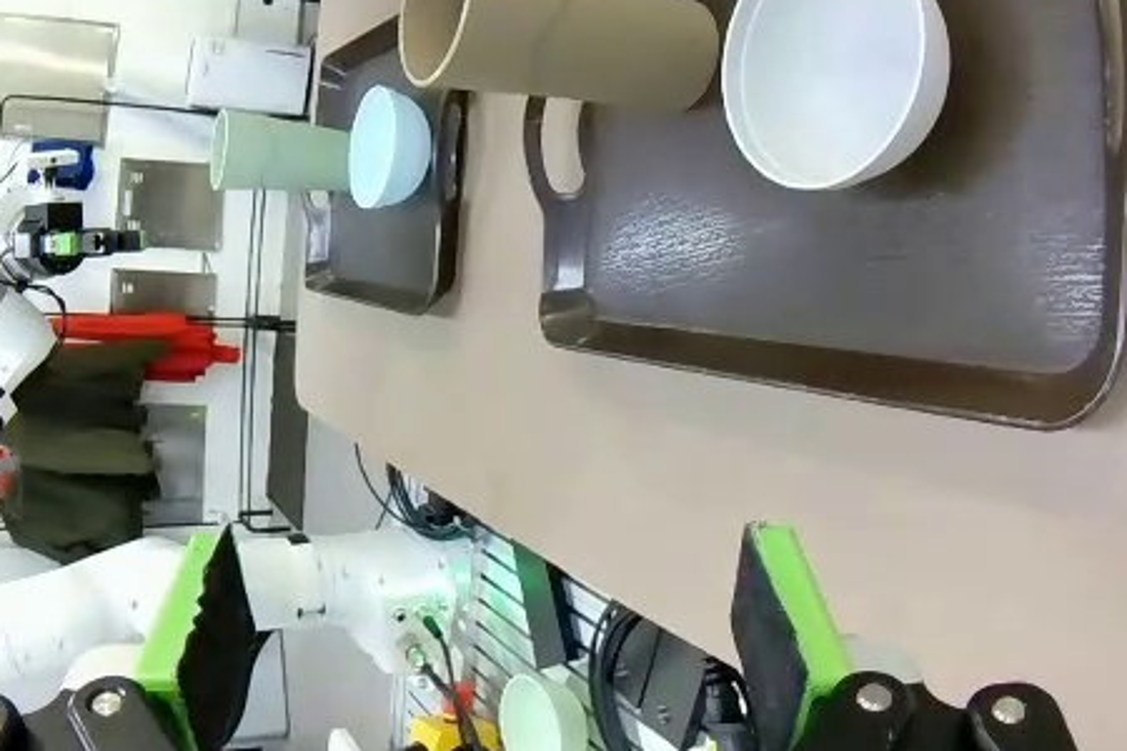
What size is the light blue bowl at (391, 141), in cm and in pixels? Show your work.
True span ≈ 9.9 cm
Edge pixels: (390, 91), (390, 204)
Apparent span = 204 - 91 = 113 px
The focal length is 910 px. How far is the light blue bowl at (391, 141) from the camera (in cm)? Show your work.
Depth = focal length · true span / apparent span = 910 · 9.9 / 113 = 79.7 cm
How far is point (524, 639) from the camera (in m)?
0.921
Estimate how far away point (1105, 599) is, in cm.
27.1
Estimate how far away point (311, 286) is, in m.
1.078
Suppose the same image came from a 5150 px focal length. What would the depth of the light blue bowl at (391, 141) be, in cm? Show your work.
Depth = focal length · true span / apparent span = 5150 · 9.9 / 113 = 451.2 cm
